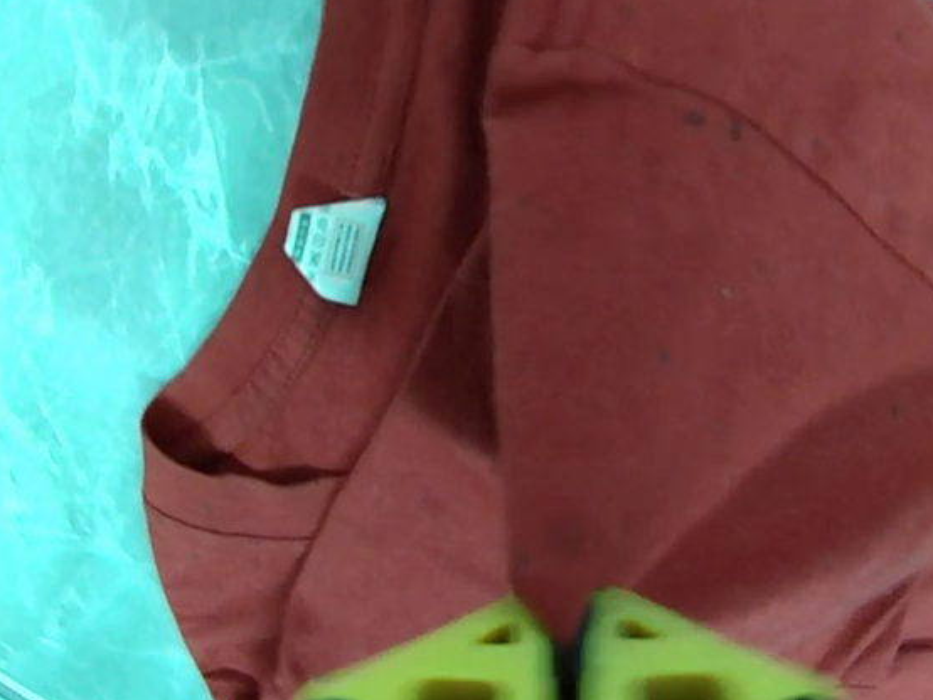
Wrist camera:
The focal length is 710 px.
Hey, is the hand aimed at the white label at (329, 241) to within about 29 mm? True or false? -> false
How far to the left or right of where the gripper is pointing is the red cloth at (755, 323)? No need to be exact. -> 5 cm to the right
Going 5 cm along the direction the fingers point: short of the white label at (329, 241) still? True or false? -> true
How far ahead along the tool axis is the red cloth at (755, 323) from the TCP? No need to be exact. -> about 10 cm
